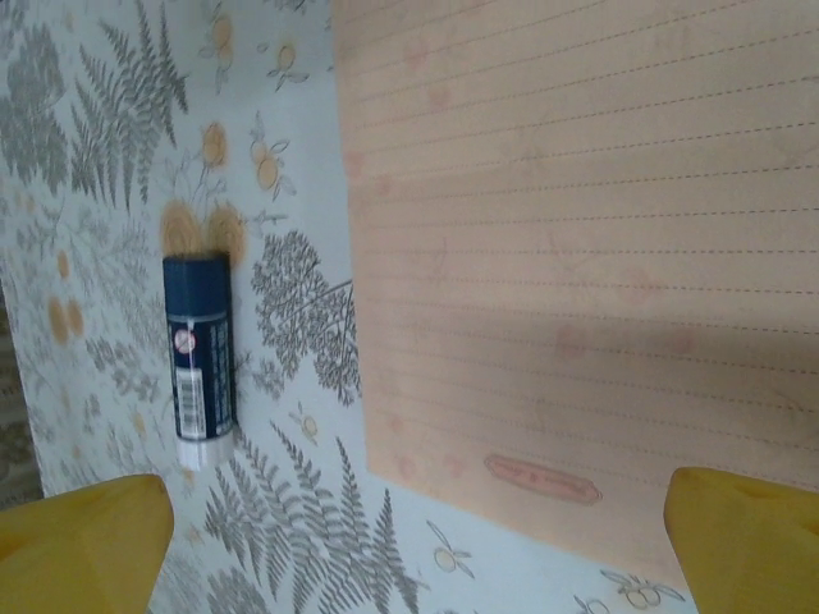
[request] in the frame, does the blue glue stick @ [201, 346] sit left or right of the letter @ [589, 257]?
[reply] left
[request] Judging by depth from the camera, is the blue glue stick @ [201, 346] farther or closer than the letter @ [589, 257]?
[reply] farther
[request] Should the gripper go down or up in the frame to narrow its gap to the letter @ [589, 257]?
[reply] up
